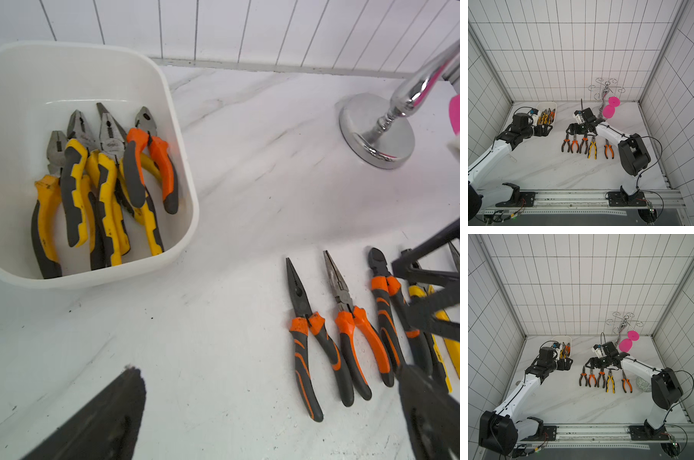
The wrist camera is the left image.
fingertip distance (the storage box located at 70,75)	374 millimetres
